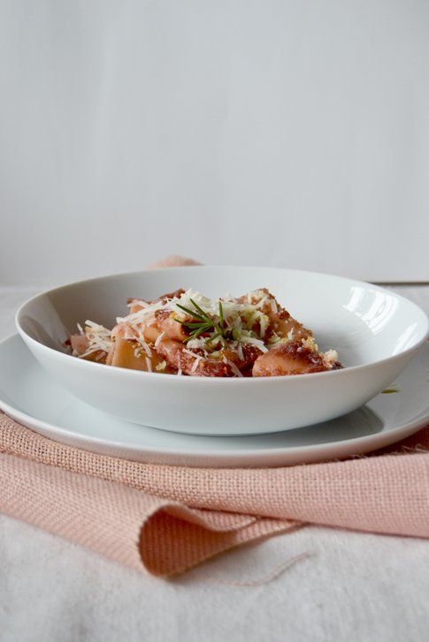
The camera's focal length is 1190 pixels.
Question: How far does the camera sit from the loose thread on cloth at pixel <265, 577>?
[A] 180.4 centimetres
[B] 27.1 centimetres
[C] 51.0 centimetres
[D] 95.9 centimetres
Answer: C

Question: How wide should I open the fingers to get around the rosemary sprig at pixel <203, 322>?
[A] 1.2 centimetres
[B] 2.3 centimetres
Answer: B

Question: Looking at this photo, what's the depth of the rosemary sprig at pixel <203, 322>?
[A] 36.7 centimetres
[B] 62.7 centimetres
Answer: B

